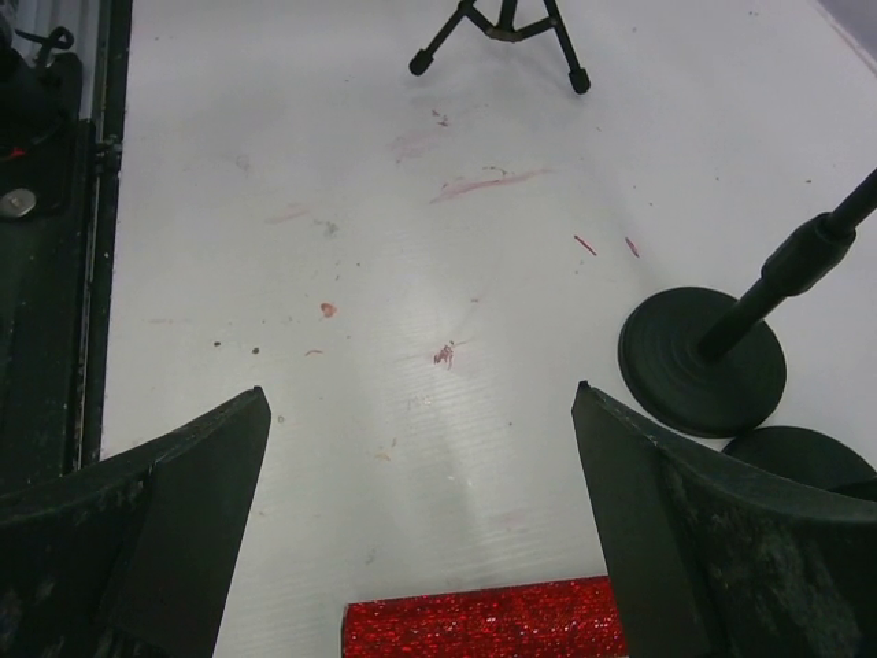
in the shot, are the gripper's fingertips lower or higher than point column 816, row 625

Higher

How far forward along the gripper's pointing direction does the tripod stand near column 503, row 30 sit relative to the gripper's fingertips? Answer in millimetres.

Roughly 432 millimetres

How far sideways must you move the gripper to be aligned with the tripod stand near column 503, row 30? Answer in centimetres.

Right by 6.4 centimetres

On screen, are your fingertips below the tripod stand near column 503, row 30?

Yes

